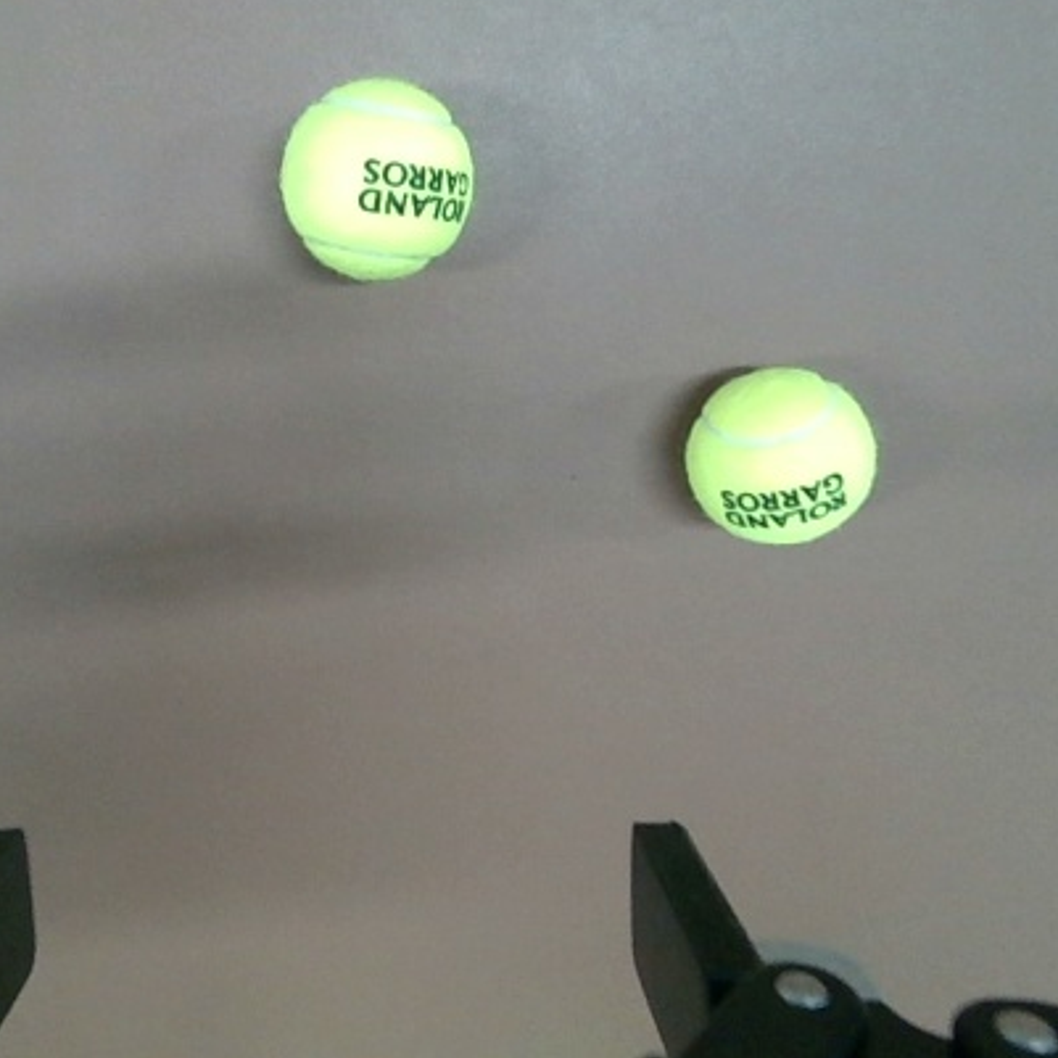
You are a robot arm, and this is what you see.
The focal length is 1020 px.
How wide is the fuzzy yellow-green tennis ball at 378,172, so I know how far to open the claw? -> about 64 mm
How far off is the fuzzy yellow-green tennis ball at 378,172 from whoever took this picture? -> about 330 mm
